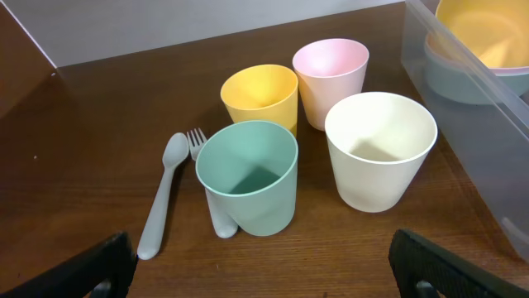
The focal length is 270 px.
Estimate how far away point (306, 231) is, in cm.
23.9
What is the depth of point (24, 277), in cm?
26.0
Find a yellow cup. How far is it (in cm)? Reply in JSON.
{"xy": [259, 89], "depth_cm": 29.8}
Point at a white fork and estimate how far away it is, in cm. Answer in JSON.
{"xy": [225, 224], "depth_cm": 25.2}
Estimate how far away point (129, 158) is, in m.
0.354
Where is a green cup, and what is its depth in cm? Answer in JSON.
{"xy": [246, 161], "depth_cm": 25.1}
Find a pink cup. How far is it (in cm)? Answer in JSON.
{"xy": [329, 61], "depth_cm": 31.0}
